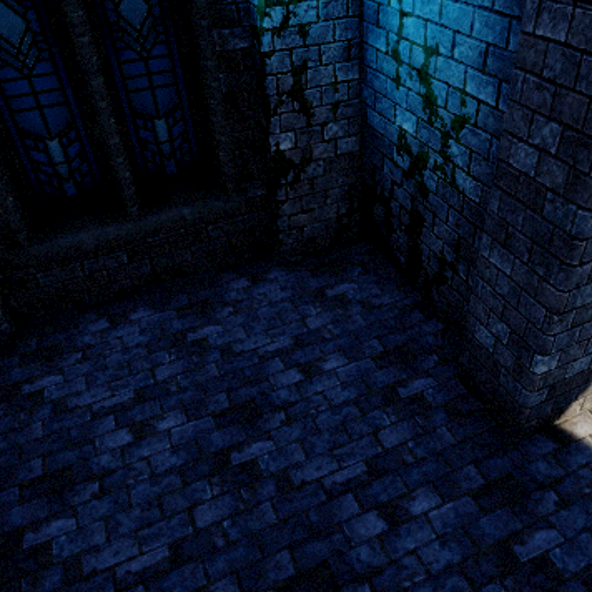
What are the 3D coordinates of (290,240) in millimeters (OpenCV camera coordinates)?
(-49, -627, 5945)

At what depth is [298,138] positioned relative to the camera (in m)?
5.25

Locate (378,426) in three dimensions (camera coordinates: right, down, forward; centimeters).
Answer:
(68, 106, 431)

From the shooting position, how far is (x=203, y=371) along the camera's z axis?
491cm

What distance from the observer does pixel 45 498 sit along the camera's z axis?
4058 mm

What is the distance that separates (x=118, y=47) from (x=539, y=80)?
3.66m

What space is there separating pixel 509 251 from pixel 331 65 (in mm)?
2594

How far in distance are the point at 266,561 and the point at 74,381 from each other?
248 cm

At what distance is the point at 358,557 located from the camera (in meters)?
3.53

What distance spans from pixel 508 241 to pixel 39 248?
4.14 m

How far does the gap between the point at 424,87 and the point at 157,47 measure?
2.46 m

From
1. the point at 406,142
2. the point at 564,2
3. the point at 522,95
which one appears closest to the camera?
the point at 564,2

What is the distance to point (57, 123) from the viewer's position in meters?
4.98

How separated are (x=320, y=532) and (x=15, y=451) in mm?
2543

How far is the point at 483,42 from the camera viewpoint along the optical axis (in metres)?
3.57

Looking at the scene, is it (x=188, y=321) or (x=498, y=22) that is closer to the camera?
(x=498, y=22)

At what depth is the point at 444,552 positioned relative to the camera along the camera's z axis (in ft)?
11.5

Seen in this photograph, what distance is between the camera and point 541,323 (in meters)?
3.41

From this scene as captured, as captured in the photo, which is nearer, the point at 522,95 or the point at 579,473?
the point at 522,95

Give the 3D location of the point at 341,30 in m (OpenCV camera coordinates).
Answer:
(0.43, -2.41, 4.78)

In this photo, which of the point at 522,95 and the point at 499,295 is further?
the point at 499,295

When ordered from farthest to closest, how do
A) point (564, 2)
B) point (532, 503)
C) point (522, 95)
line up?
1. point (532, 503)
2. point (522, 95)
3. point (564, 2)

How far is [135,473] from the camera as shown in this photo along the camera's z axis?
13.6 feet
